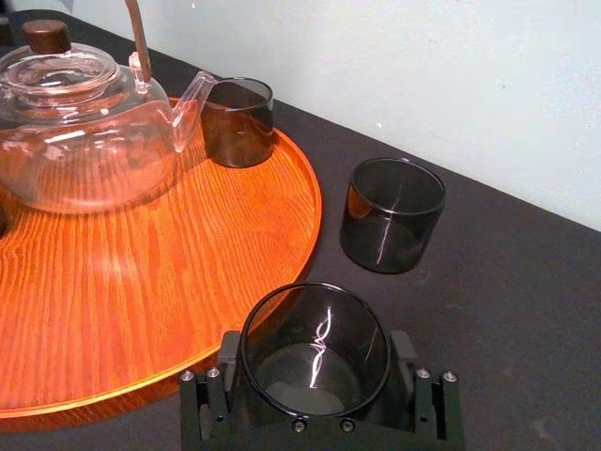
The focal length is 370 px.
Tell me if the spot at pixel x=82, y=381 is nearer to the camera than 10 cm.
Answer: no
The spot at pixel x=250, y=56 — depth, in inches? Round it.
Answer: 19
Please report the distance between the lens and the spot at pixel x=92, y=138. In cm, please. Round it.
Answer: 26
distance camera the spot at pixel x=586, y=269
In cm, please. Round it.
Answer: 29
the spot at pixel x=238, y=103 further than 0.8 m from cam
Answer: no
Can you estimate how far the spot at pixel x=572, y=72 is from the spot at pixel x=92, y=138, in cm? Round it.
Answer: 36
